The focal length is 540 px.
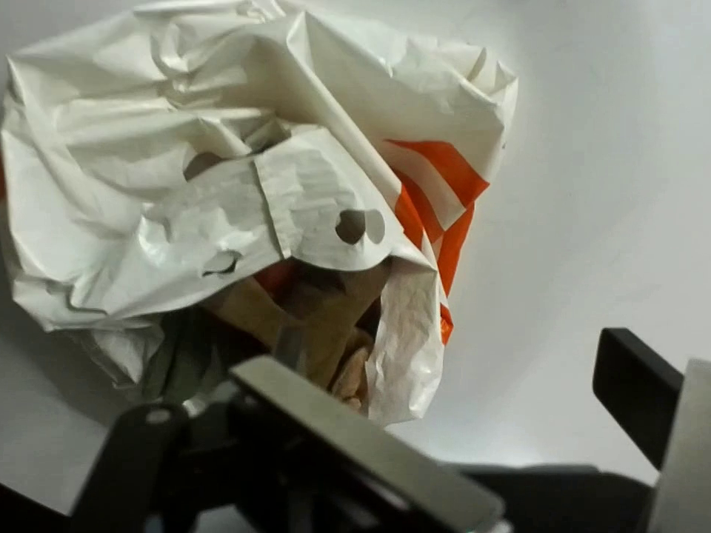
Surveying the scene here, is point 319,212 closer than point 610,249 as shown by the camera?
Yes

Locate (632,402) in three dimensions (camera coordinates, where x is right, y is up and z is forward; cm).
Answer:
(7.2, -3.6, 14.2)

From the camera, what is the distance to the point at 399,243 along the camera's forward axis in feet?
1.177

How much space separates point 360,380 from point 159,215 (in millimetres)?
179

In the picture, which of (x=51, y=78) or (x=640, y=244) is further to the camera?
(x=640, y=244)

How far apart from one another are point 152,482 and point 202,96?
0.878 feet

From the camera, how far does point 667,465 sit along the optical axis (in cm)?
9.0

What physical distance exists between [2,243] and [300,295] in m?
0.168

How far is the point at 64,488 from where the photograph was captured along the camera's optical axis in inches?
26.28

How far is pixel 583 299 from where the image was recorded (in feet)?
1.514

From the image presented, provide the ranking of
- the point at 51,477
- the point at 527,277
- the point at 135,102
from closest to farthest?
1. the point at 135,102
2. the point at 527,277
3. the point at 51,477

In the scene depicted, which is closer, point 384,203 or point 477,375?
point 384,203

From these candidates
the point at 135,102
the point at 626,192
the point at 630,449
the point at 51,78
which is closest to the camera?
the point at 51,78

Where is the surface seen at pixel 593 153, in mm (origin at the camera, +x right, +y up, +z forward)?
(165, 78, 380)

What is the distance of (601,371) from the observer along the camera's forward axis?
0.527ft

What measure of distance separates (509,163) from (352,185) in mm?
148

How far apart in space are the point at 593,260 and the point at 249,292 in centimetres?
27.9

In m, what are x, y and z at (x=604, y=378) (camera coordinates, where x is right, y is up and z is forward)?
(0.072, -0.033, 0.158)

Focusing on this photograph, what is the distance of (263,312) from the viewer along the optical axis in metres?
0.326

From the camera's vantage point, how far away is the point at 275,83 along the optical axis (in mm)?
305

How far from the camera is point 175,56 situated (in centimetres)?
29.3

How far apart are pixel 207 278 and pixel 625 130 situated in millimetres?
290

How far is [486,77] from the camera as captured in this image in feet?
1.104
